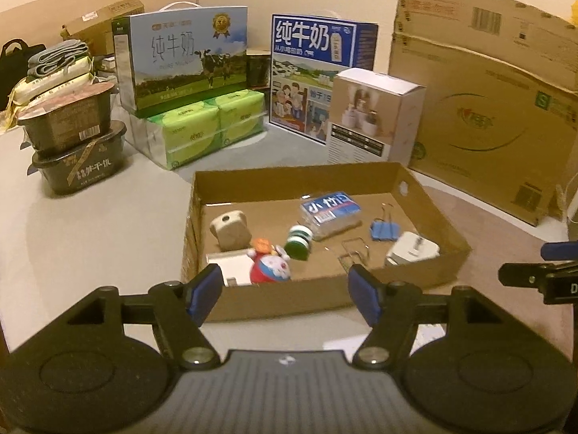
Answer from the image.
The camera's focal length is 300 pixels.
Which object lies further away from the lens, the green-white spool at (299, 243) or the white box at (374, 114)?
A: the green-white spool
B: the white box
B
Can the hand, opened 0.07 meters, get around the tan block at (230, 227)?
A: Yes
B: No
A
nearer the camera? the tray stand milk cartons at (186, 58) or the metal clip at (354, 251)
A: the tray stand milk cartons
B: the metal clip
B
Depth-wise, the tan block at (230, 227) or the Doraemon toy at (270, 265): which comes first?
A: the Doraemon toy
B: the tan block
A
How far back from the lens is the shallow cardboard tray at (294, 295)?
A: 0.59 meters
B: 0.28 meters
B
